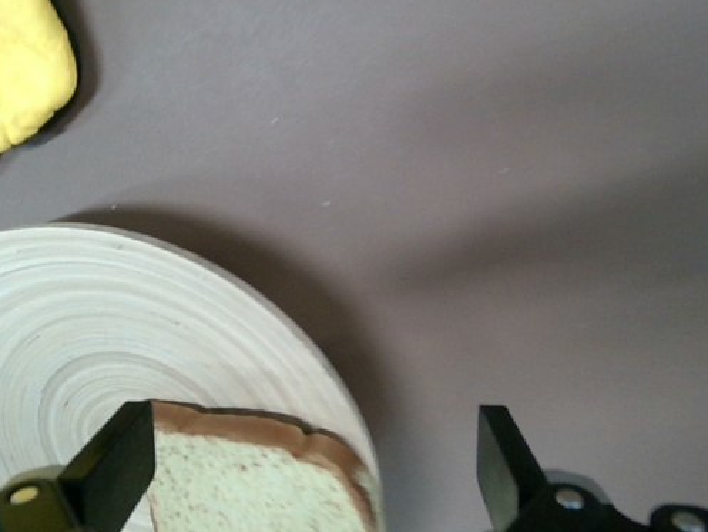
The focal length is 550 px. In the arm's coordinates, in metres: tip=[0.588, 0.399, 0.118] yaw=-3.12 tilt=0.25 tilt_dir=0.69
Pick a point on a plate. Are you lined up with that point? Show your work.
Plate: pixel (34, 328)
Spot straight below the gripper: (379, 271)
Gap right in the picture ≈ -0.185 m
Gap up in the picture ≈ -0.035 m
Picture right, in the arm's axes = (cos(yaw), sin(yaw)) = (cos(-3.12), sin(-3.12)) = (-1.000, -0.022)
Picture up, in the arm's axes = (-sin(yaw), cos(yaw)) = (0.022, -1.000)
Move = gap right × picture right + gap up × picture up = -0.185 × (-1.000, -0.022) + (-0.035) × (0.022, -1.000) = (0.184, 0.039) m
Goal = tip + move = (0.588, 0.399) + (0.184, 0.039) = (0.772, 0.438) m
Distance to move = √(0.184² + 0.039²) = 0.188 m
Lined up (within 0.02 m)? 0.188 ≥ 0.02, so no
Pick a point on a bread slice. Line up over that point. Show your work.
Bread slice: pixel (247, 484)
Spot straight below the gripper: (379, 271)
Gap right in the picture ≈ -0.061 m
Gap up in the picture ≈ -0.102 m
Picture right, in the arm's axes = (cos(yaw), sin(yaw)) = (cos(-3.12), sin(-3.12)) = (-1.000, -0.022)
Picture up, in the arm's axes = (-sin(yaw), cos(yaw)) = (0.022, -1.000)
Move = gap right × picture right + gap up × picture up = -0.061 × (-1.000, -0.022) + (-0.102) × (0.022, -1.000) = (0.059, 0.103) m
Goal = tip + move = (0.588, 0.399) + (0.059, 0.103) = (0.647, 0.502) m
Distance to move = √(0.059² + 0.103²) = 0.119 m
Lined up to begin with (within 0.02 m)? 0.119 ≥ 0.02, so no
